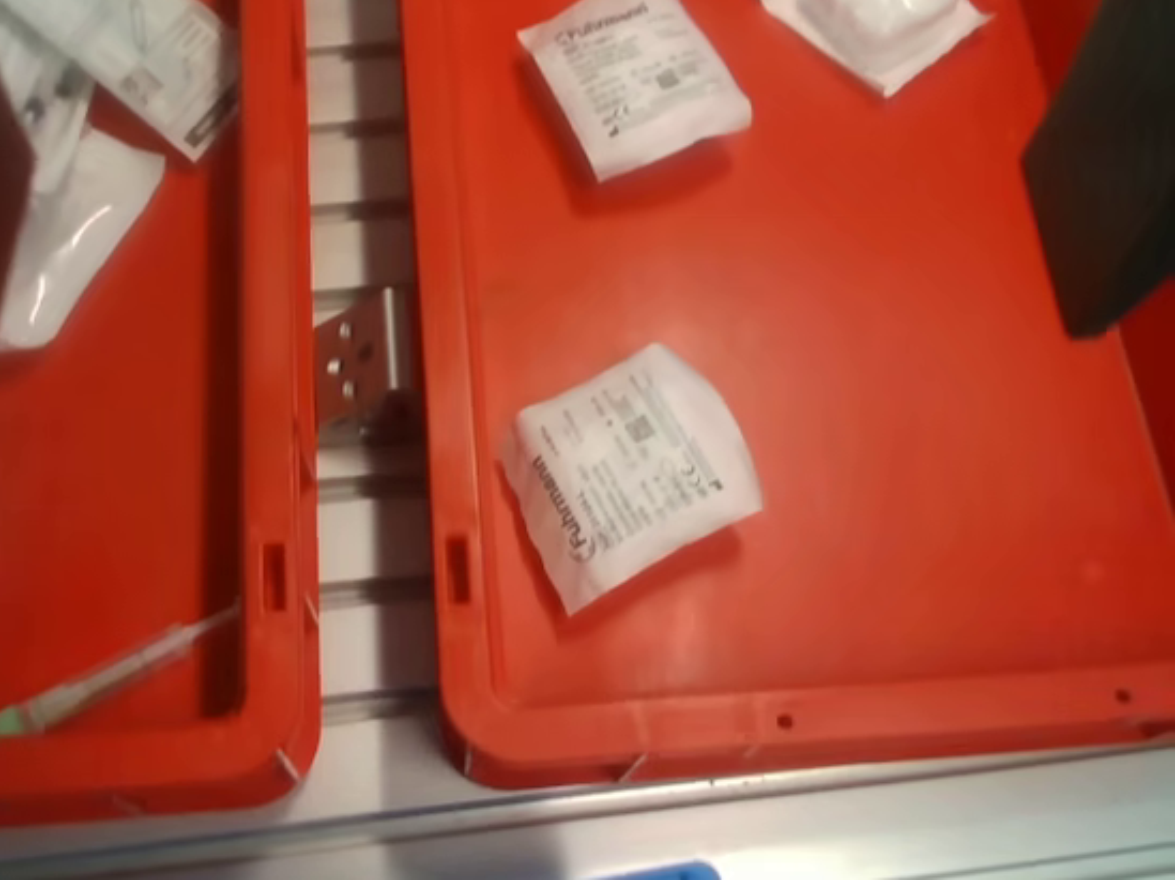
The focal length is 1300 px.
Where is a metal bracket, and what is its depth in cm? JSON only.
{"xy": [362, 362], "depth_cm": 47.5}
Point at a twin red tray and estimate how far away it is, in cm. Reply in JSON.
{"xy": [63, 765], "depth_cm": 36.9}
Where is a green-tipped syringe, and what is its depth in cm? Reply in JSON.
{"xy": [108, 679], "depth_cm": 45.0}
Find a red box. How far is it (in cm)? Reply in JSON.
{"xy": [792, 720], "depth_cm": 38.2}
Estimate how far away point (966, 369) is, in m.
0.512
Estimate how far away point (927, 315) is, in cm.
52.1
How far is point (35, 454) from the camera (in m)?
0.486
